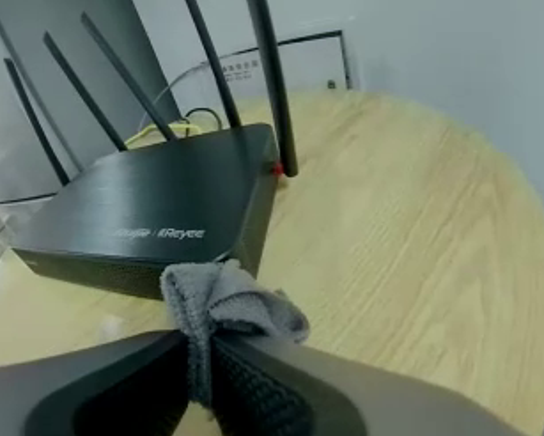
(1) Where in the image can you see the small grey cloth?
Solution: (x=224, y=303)
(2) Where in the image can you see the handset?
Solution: not visible
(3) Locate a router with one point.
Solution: (x=147, y=218)
